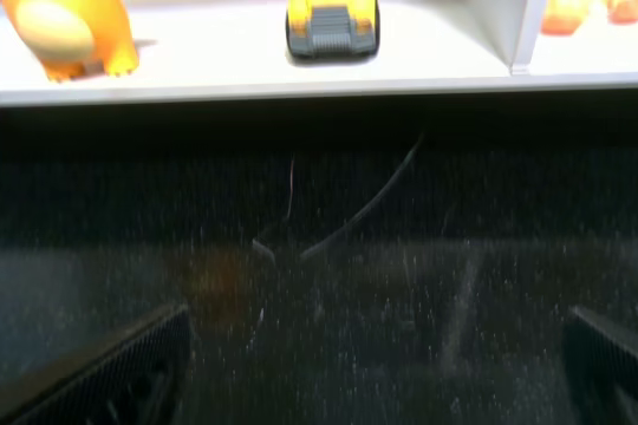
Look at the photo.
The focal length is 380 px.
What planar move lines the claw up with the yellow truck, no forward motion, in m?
0.028 metres to the left, 0.073 metres up
